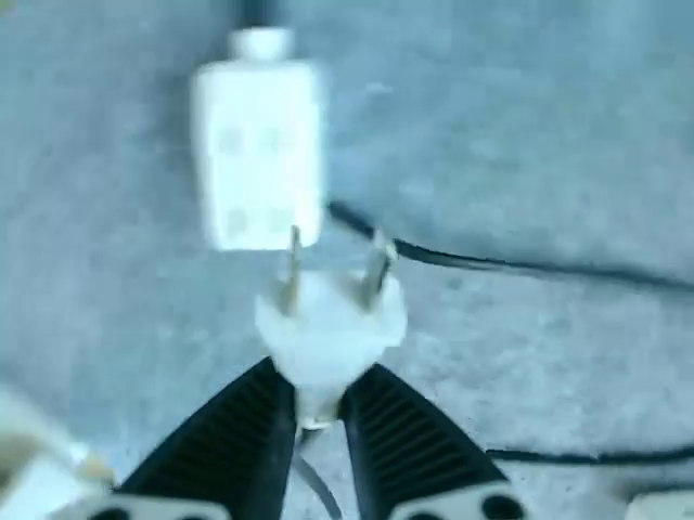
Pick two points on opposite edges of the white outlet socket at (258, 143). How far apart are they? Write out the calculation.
True span ≈ 5.7 cm
Edges: (258, 27), (258, 249)
Span in pixels = 249 - 27 = 222 px
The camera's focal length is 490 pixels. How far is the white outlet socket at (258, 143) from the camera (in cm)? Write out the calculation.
Depth = focal length * true span / span in pixels = 490 * 5.7 / 222 = 12.6 cm
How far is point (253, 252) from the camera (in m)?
0.161
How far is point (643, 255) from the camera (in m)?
0.148
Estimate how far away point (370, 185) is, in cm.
14.6
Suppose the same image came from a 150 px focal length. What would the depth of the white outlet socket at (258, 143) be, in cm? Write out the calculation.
Depth = focal length * true span / span in pixels = 150 * 5.7 / 222 = 3.9 cm
